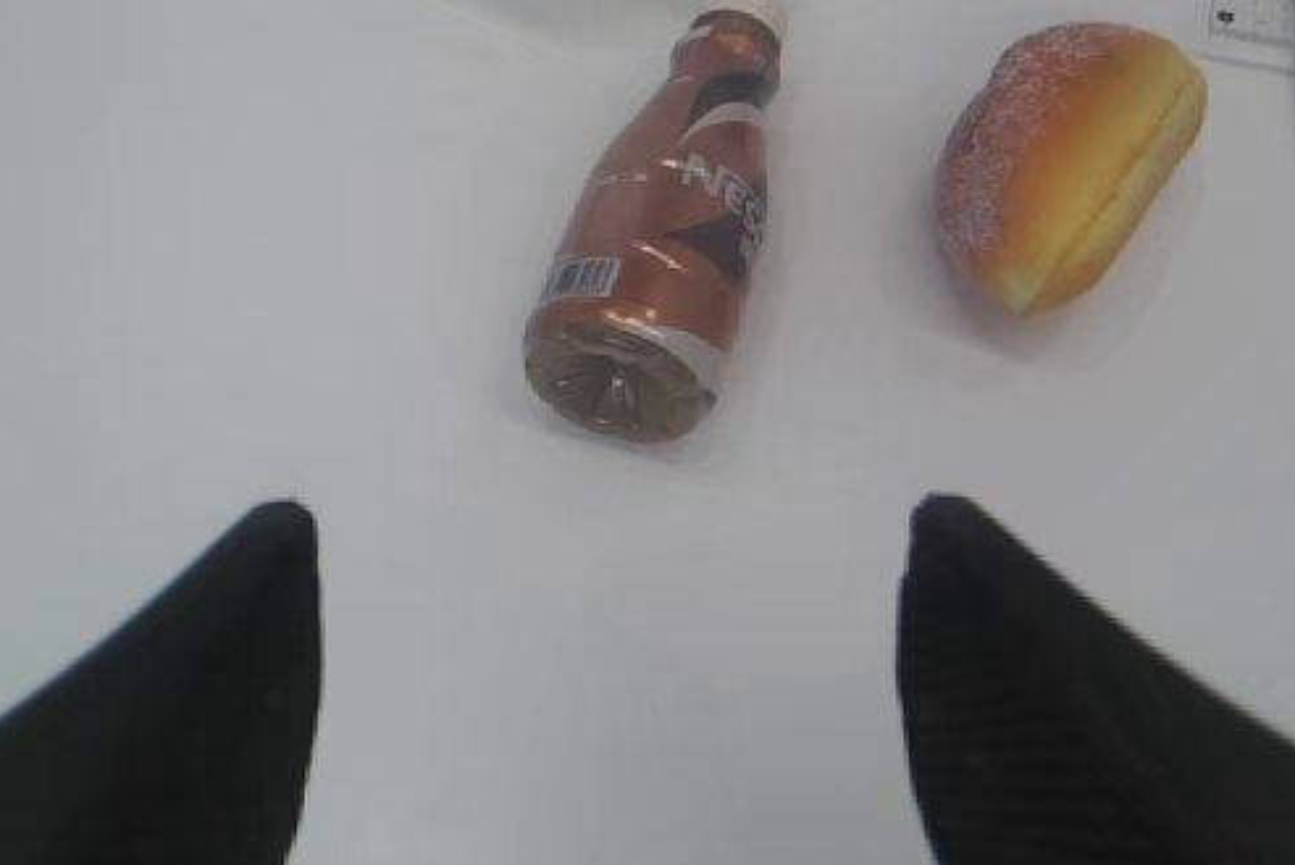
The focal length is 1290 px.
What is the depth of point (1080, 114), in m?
0.37
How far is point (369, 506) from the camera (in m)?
0.37
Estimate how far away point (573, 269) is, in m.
0.36
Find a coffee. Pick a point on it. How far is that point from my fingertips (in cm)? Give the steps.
Where the fingertips would meet: at (609, 593), depth ≈ 12.0 cm
Coffee: at (663, 256), depth ≈ 35.2 cm
Forward = object depth − fingertip depth = 35.2 − 12.0 = 23.2 cm
Right of the fingertips ≈ 1.9 cm
Down from the fingertips ≈ -3.1 cm
Total distance = √(forward² + right² + down²) = √(23.2² + 1.9² + (-3.1)²) = 23.5 cm
